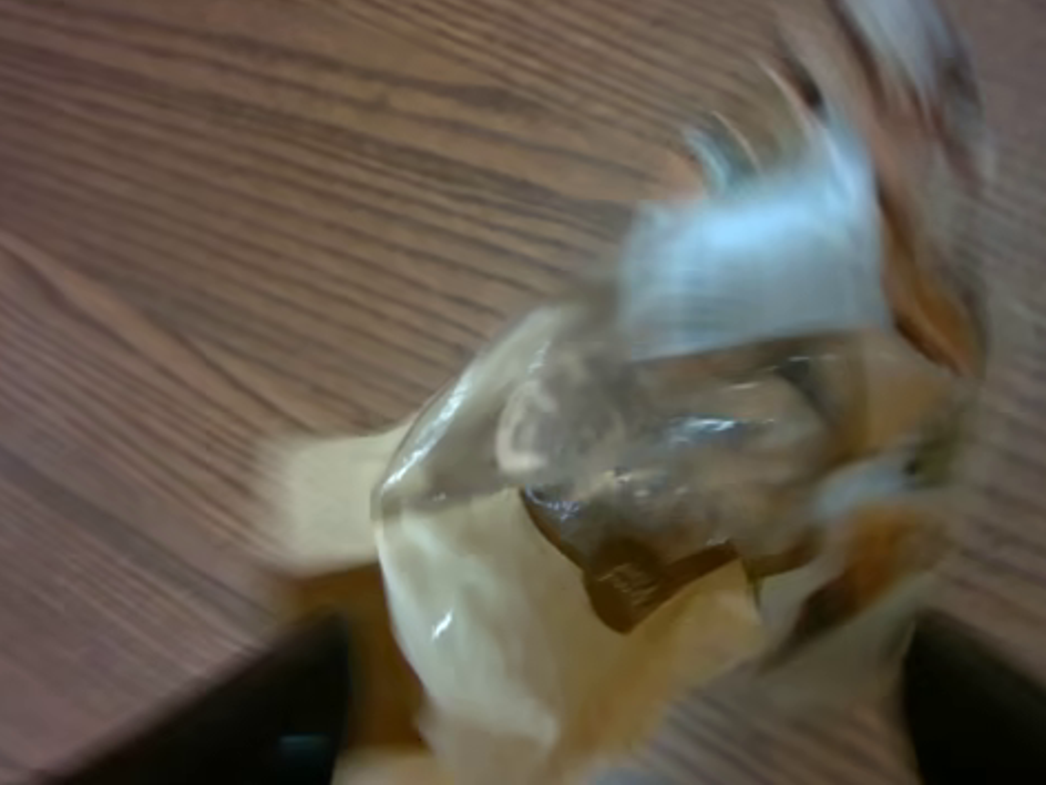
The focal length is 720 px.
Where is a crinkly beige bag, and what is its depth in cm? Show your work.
Position in the image: (668, 482)
Edges: (577, 287), (920, 589)
Size in the image = √((920 - 577)² + (589 - 287)²) = 457 px
Real size ≈ 13.4 cm
Depth = focal length · real size / size in the image = 720 · 13.4 / 457 = 21.1 cm
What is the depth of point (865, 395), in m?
0.20
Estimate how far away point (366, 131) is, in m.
0.24
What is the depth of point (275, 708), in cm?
7.1
